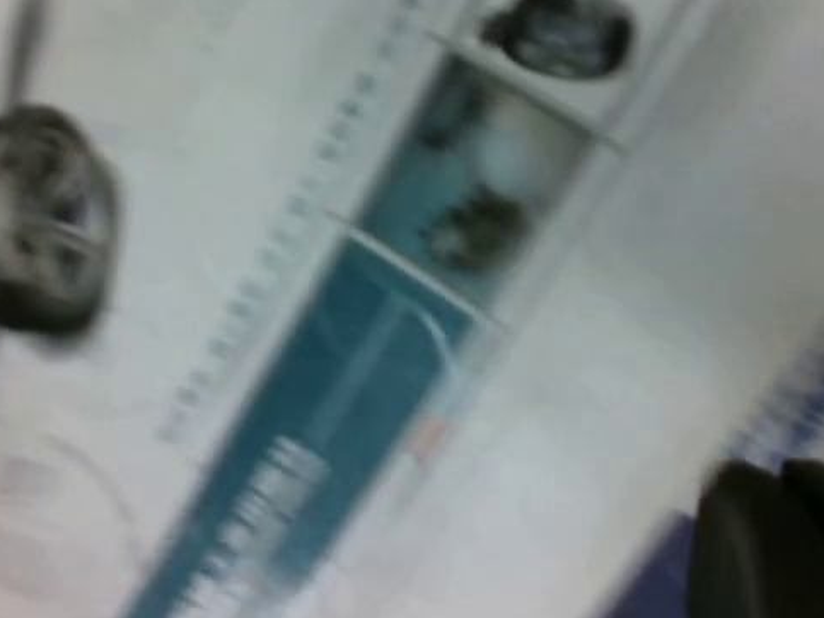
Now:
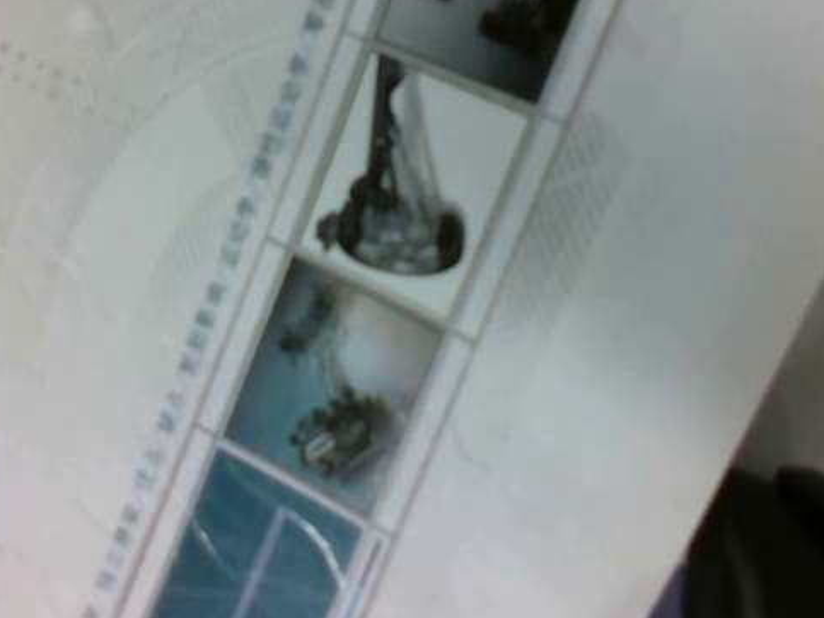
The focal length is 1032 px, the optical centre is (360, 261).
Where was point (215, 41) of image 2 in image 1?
out of view
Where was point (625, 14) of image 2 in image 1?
out of view
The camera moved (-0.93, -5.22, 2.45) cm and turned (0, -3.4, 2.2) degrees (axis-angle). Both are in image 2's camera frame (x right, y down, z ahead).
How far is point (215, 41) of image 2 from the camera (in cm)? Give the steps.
Match in image 1: out of view, so can't triangulate
Depth ≈ 18.3 cm
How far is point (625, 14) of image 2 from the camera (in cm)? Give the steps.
Match in image 1: out of view, so can't triangulate
Depth ≈ 15.5 cm
